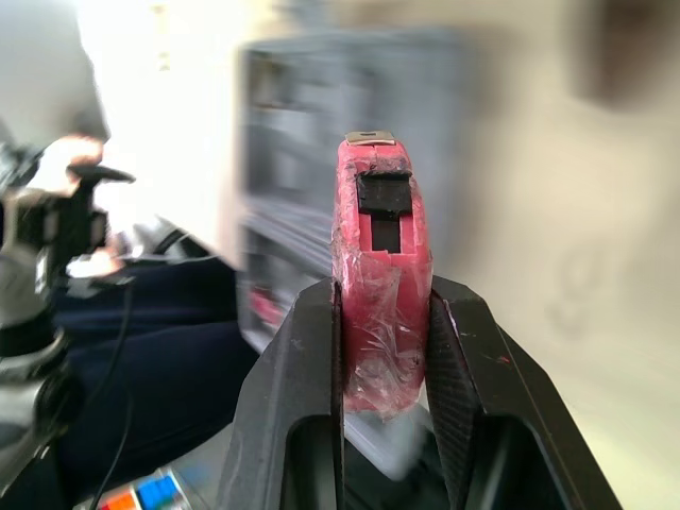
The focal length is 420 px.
[request] Work out which of the pink tape measure at column 380, row 287 and the spot at column 87, row 252 is closer to the camera.
[reply] the pink tape measure at column 380, row 287
[request] In terms of distance from the camera, by what margin does the spot at column 98, row 208 exceed the spot at column 593, row 309? [cm]
[reply] 19.1 cm
[request] Which is nearest the camera out of the spot at column 469, row 349 and the spot at column 368, row 113?
[reply] the spot at column 469, row 349
[request] Does the camera see the spot at column 84, row 234 at a greater distance than the spot at column 406, row 55?
[reply] yes
[request] Distance between the spot at column 469, row 349 and the pink tape measure at column 380, row 287 please
[cm]
[reply] 1.9 cm
[request] How far is the spot at column 406, row 55 to the spot at column 98, row 208? [cm]
[reply] 28.7 cm
